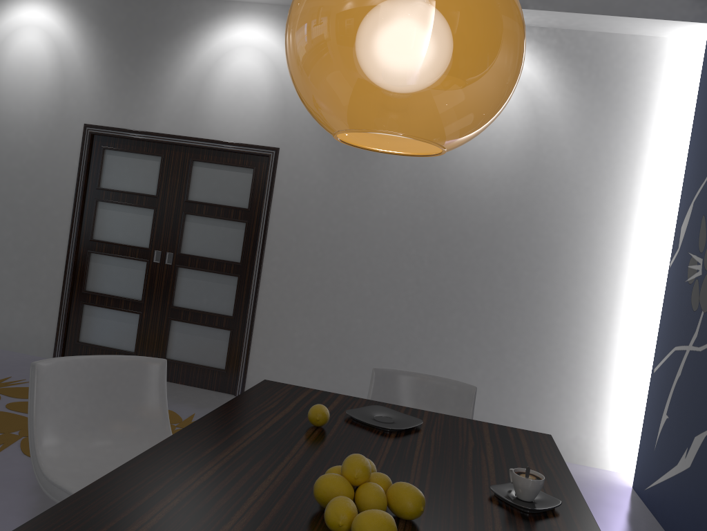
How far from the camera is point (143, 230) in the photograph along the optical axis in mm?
5218

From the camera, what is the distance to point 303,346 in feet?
16.2

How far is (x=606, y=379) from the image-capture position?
4539 millimetres

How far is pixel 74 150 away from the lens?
17.3ft

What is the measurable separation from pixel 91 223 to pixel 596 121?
13.8ft

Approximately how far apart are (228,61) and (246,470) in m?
4.22

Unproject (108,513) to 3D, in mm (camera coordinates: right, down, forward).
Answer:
(-476, 482, 1192)

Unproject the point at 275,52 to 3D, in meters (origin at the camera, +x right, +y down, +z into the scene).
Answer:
(-0.63, -1.72, 4.97)

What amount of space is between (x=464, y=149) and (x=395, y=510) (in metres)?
3.74

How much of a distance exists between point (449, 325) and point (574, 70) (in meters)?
2.13

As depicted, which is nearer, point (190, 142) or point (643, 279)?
point (643, 279)

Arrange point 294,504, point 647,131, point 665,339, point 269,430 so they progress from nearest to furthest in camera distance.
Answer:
point 294,504 → point 269,430 → point 665,339 → point 647,131

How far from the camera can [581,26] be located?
4.49 m

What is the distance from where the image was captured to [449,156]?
4.73 meters

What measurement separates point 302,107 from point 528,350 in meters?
2.60

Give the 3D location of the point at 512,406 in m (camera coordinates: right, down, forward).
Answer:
(1.21, 1.07, 4.66)

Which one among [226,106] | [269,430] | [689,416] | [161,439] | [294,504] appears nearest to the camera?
[294,504]

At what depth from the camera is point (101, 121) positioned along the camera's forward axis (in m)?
5.24

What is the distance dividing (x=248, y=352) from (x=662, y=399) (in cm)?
304

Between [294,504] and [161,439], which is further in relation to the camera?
[161,439]

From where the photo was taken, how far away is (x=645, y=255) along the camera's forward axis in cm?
449

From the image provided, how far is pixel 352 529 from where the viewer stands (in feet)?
3.90
